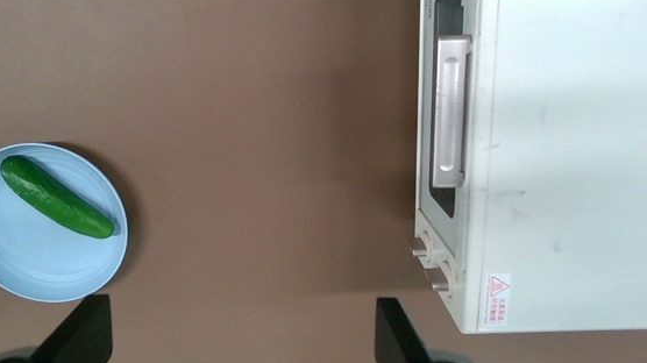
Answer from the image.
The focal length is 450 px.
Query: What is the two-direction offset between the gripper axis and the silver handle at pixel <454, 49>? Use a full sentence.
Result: The horizontal and vertical correction to target the silver handle at pixel <454, 49> is 15.5 cm right and 10.3 cm up.
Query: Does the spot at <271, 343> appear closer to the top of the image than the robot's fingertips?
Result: No.
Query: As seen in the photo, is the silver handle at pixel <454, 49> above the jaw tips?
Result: Yes.
